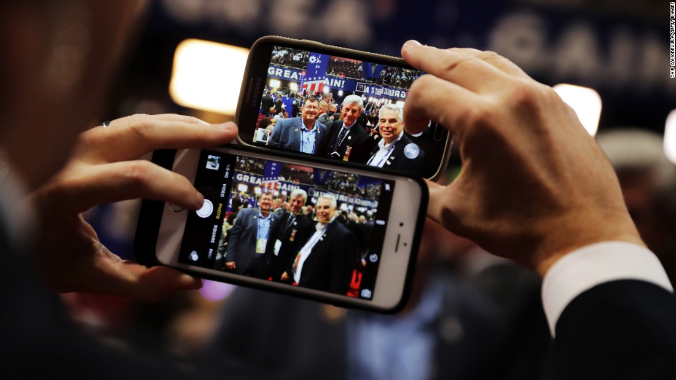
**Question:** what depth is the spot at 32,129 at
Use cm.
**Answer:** 30.2 cm

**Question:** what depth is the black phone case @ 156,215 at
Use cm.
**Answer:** 50.9 cm

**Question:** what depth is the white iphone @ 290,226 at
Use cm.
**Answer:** 51.6 cm

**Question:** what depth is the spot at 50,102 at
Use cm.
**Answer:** 30.3 cm

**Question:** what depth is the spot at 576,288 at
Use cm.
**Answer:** 43.8 cm

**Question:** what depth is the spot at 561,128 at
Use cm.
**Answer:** 45.8 cm

